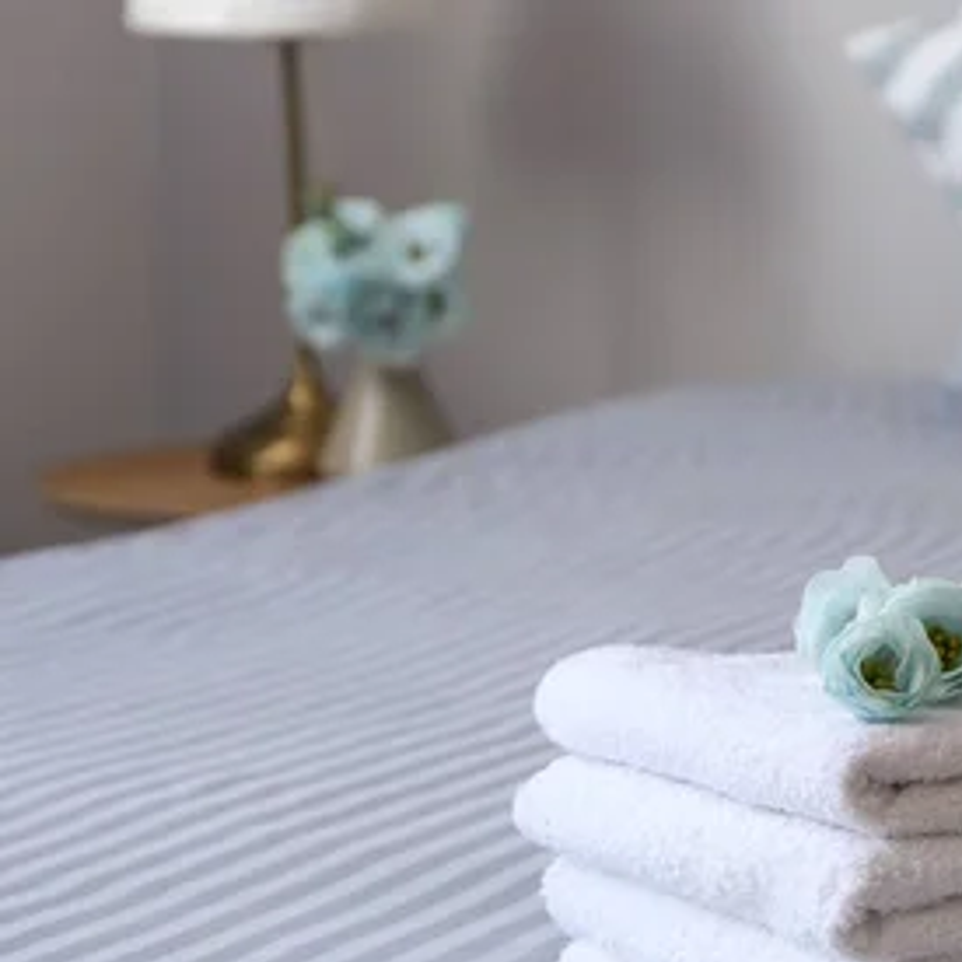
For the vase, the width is 0.09 m.
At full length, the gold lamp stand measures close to 0.31 m.
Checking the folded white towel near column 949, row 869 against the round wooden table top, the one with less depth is the folded white towel.
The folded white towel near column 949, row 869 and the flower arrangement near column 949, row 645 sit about 0.09 m from each other.
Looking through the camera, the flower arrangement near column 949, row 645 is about 2.06 m away.
